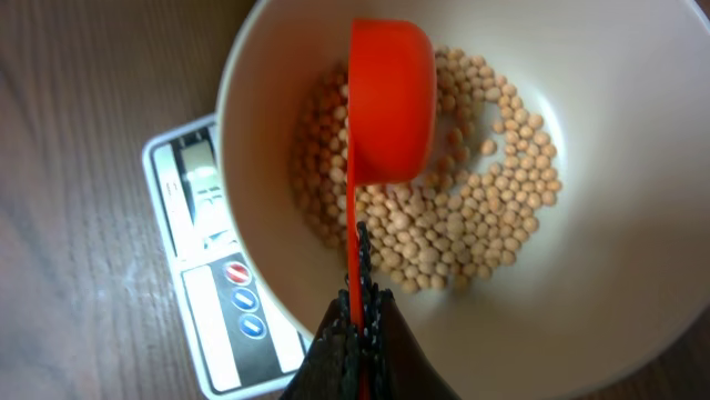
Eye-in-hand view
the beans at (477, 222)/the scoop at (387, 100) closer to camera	scoop
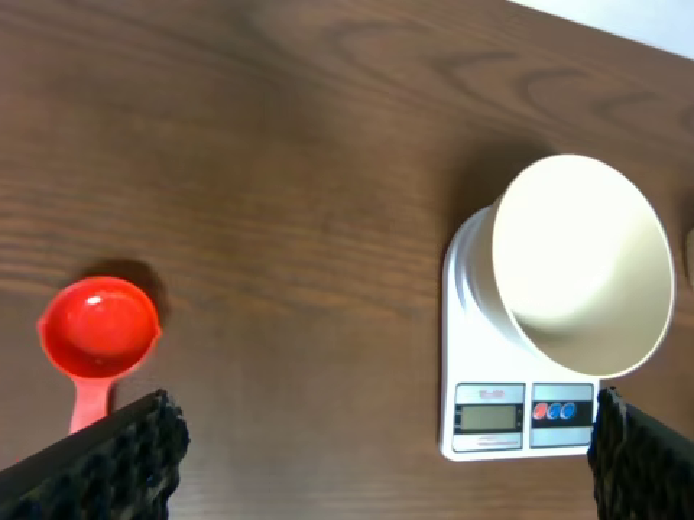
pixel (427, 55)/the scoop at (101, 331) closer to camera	scoop at (101, 331)
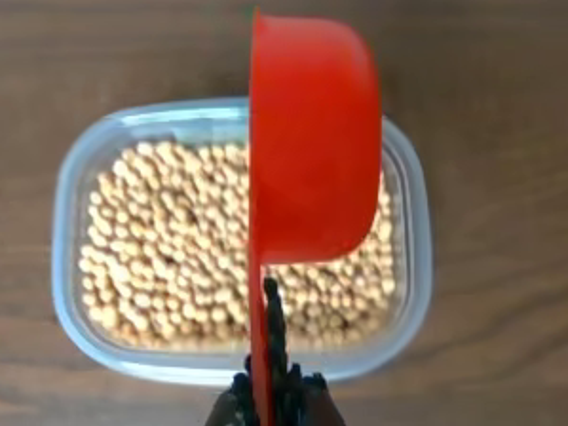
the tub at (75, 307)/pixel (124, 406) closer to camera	tub at (75, 307)
